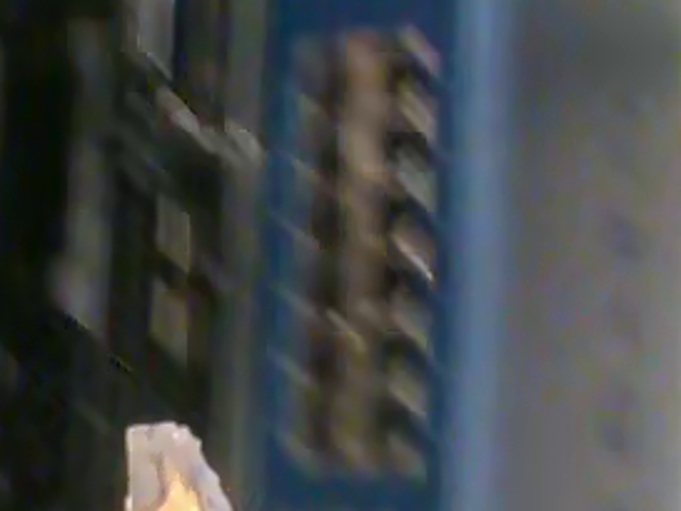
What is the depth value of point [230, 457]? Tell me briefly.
30.2 cm, roughly.
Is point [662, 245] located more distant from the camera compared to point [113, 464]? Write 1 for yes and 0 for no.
1
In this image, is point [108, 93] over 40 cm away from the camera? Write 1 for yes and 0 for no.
0
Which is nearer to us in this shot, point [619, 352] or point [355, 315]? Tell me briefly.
Point [355, 315], it seems.
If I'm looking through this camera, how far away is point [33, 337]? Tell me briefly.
Around 30.4 cm.
